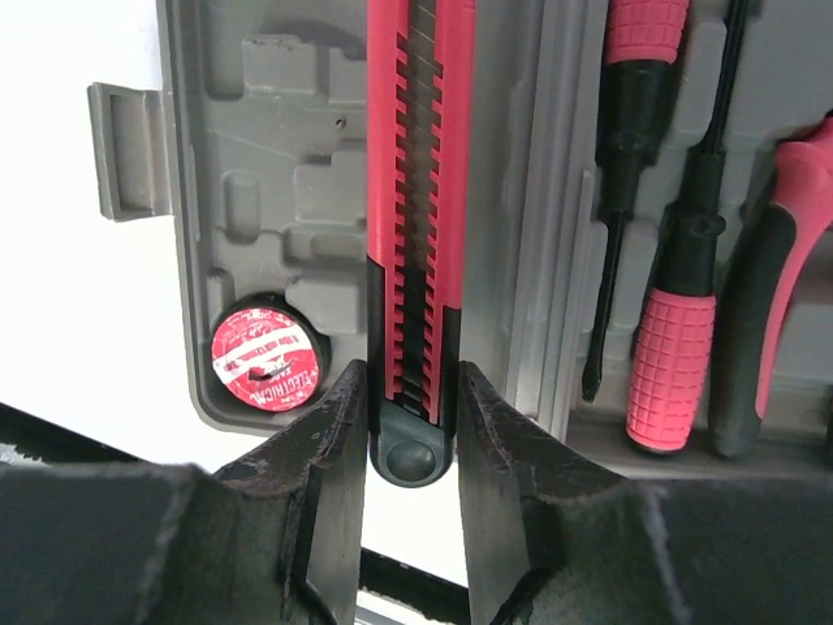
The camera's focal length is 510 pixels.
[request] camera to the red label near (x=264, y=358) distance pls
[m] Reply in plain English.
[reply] The estimated depth of the red label near (x=264, y=358) from the camera is 0.190 m.
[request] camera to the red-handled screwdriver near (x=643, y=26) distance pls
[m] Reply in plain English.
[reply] The estimated depth of the red-handled screwdriver near (x=643, y=26) from the camera is 0.136 m.
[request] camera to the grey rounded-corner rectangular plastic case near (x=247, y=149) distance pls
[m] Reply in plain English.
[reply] The estimated depth of the grey rounded-corner rectangular plastic case near (x=247, y=149) from the camera is 0.178 m.
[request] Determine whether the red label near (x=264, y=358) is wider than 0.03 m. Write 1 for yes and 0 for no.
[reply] 1
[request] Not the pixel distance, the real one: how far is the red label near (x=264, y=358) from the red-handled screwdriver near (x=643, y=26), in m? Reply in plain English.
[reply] distance from the red label near (x=264, y=358) to the red-handled screwdriver near (x=643, y=26) is roughly 0.161 m
